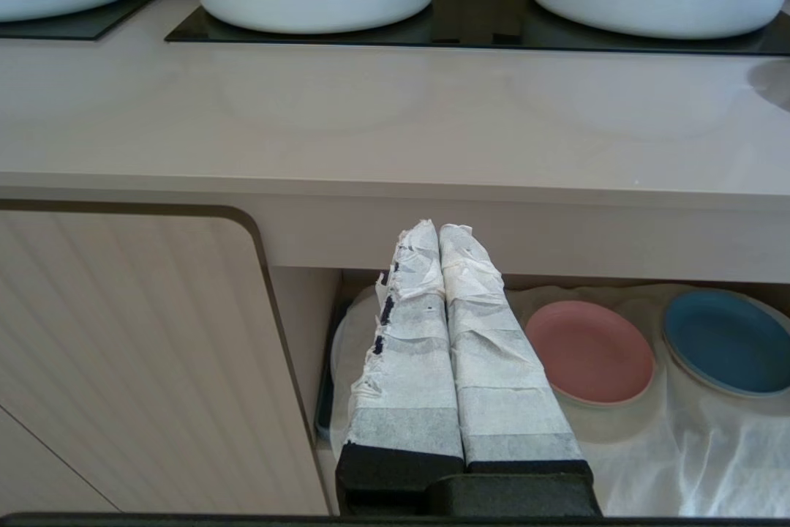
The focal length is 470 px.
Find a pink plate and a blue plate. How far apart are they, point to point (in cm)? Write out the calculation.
Pink plate: pixel (590, 352), depth ≈ 75.9 cm
Blue plate: pixel (730, 342), depth ≈ 75.9 cm
Gap in the image plane ≈ 22.7 cm
Depth gap = 75.9 − 75.9 = 0.0 cm
Distance = √(gap in the image plane² + depth gap²) = √(22.7² + 0.0²) = 22.7 cm
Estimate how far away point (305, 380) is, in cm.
61.1
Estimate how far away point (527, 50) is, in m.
0.548
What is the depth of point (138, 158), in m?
0.377
